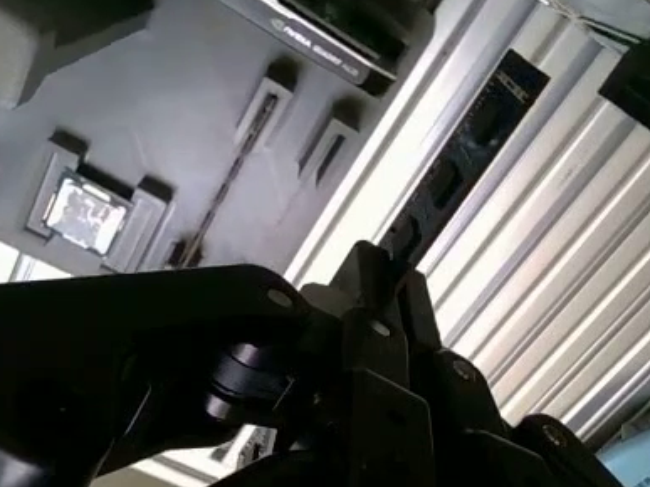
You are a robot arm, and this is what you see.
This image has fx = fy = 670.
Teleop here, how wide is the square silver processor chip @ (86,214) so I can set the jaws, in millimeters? 36 millimeters
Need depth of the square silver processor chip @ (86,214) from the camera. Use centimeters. 33.9 centimeters
